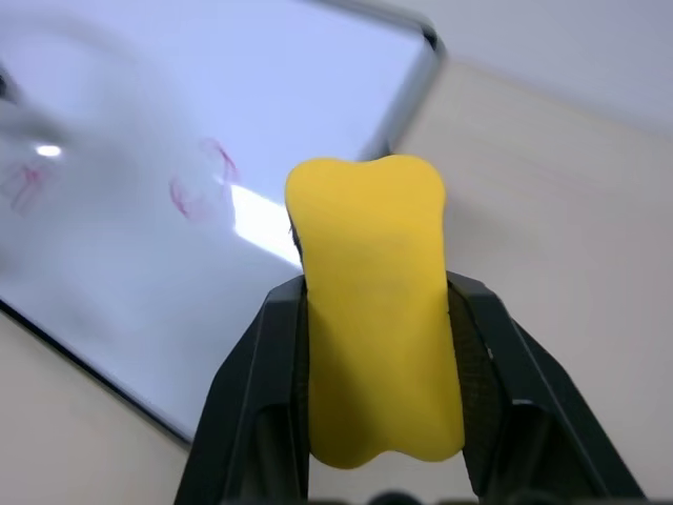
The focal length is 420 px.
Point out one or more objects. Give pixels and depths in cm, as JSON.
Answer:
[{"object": "yellow eraser", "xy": [373, 317], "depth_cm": 8.6}]

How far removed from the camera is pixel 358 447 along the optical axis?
82 millimetres

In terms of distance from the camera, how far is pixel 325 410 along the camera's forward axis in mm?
83

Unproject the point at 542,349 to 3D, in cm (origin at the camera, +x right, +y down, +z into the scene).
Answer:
(3.5, 1.6, 6.9)

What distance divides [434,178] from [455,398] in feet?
0.163

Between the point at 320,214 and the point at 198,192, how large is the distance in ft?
0.314

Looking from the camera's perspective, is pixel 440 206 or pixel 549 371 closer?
pixel 549 371

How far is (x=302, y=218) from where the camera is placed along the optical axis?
93 millimetres

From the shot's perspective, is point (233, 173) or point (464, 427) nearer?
point (464, 427)

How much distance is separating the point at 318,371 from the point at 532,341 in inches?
1.59

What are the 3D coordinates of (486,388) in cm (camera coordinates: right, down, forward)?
(2.6, 2.3, 6.8)

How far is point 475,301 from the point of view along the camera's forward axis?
79 millimetres

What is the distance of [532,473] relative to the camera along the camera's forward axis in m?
0.065

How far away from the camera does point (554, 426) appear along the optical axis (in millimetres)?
61

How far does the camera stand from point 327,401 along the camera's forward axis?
8.3cm

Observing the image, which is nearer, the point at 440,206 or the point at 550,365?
the point at 550,365

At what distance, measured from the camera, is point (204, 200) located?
6.70 inches
